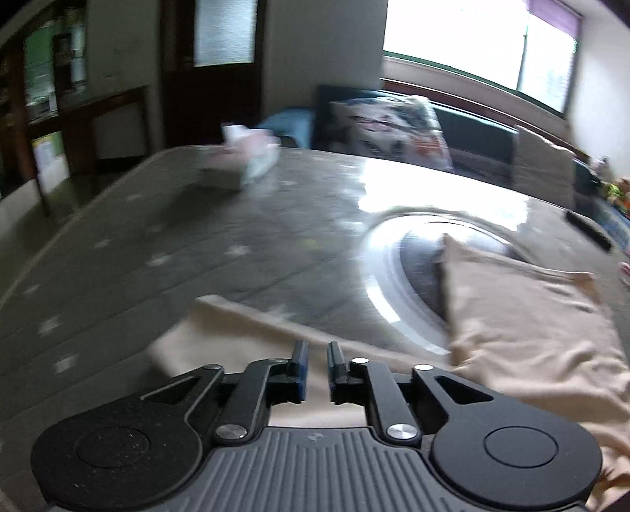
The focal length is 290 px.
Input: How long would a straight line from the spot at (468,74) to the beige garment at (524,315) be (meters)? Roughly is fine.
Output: 2.75 meters
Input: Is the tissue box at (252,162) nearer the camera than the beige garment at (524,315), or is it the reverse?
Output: the beige garment
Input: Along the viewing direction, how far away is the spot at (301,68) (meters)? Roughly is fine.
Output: 1.57 meters
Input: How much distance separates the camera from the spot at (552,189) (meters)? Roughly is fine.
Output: 1.49 meters
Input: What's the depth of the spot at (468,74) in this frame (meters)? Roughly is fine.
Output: 1.92 meters
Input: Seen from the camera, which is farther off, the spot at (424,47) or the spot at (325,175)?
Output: the spot at (424,47)
